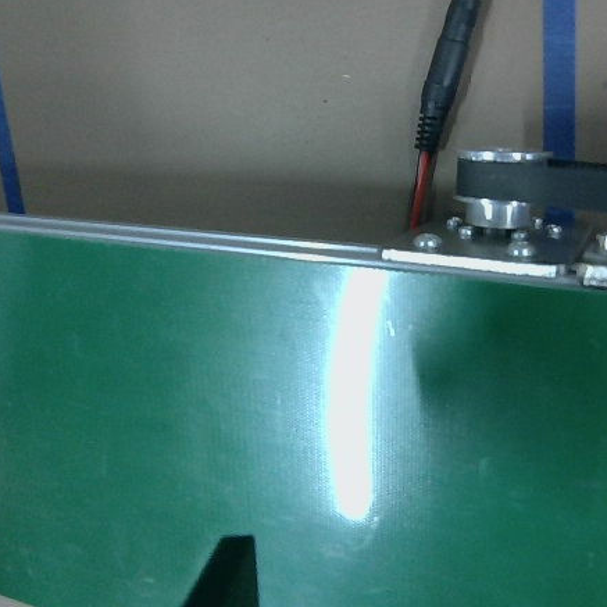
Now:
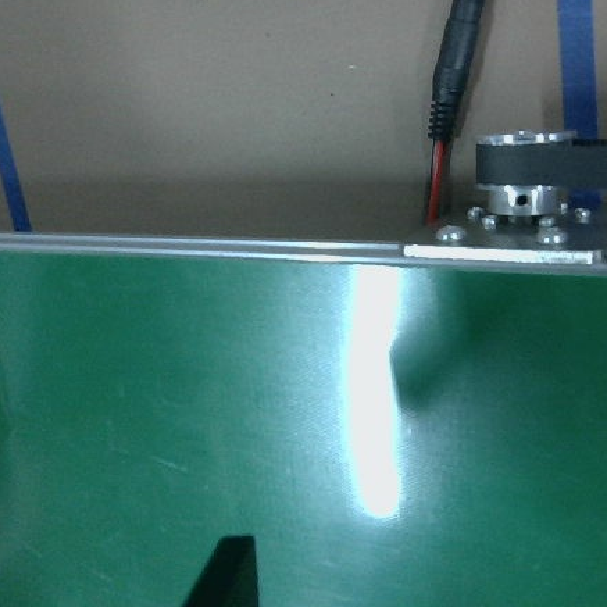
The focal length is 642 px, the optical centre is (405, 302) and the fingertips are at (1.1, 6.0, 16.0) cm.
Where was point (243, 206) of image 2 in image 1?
[235, 202]
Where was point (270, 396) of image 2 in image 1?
[253, 390]
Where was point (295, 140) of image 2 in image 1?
[287, 142]
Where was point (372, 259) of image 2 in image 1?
[353, 260]
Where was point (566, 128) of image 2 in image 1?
[544, 148]
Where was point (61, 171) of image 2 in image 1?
[59, 158]
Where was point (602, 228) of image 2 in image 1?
[570, 244]
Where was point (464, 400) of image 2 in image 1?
[440, 401]
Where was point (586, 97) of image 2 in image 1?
[565, 120]
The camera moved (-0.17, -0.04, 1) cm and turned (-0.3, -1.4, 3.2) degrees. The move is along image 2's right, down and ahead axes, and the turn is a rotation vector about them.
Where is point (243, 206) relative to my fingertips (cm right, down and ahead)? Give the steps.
Match in image 1: (235, 202)
Lens distortion: small
Without the rotation = (235, 202) rotated by (0.3, 1.4, -3.2) degrees = (246, 208)
Parallax in x = 246 - 243 = 3 px, too small to triangulate
Depth by eye ≈ 24.8 cm
Right of the camera = (x - centre x) * depth / focal length = (243 - 405) * 24.8 / 642 = -6.3 cm
Down from the camera = (y - centre y) * depth / focal length = (206 - 302) * 24.8 / 642 = -3.7 cm
From the fingertips = (right, down, depth) - fingertips = (-6.3, -3.7, 24.8) - (1.1, 6.0, 16.0) = (-7.4, -9.7, 8.8) cm
Between the fingers? no
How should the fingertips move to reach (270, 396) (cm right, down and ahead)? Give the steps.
Match in image 1: (253, 390)
Lens distortion: small
Without the rotation = (253, 390) rotated by (0.3, 1.4, -3.2) degrees = (275, 394)
Parallax in x = 275 - 270 = 5 px, too small to triangulate
Depth by eye ≈ 18.4 cm
Right of the camera = (x - centre x) * depth / focal length = (270 - 405) * 18.4 / 642 = -3.9 cm
Down from the camera = (y - centre y) * depth / focal length = (396 - 302) * 18.4 / 642 = 2.7 cm
From the fingertips = (right, down, depth) - fingertips = (-3.9, 2.7, 18.4) - (1.1, 6.0, 16.0) = (-5.0, -3.3, 2.4) cm
Between the fingers? no
